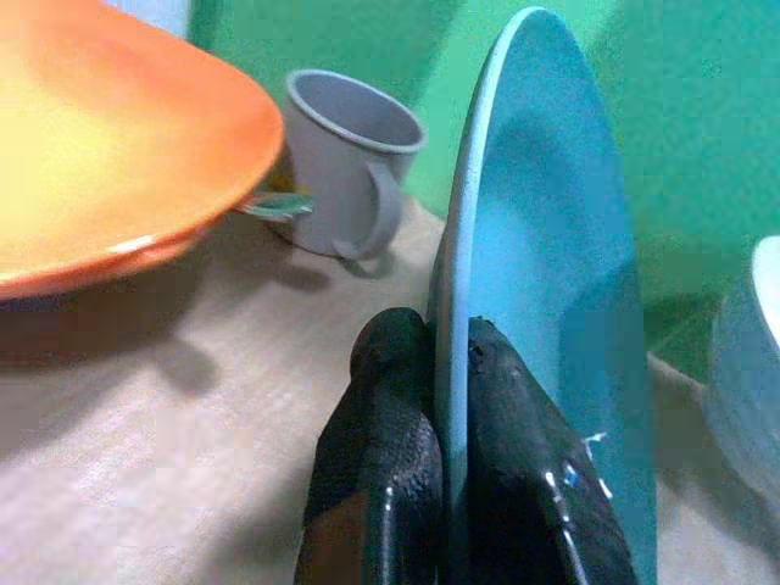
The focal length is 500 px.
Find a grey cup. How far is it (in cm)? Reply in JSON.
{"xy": [347, 165], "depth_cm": 24.8}
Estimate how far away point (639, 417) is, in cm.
22.1
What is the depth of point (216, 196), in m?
0.20
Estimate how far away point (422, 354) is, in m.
0.07
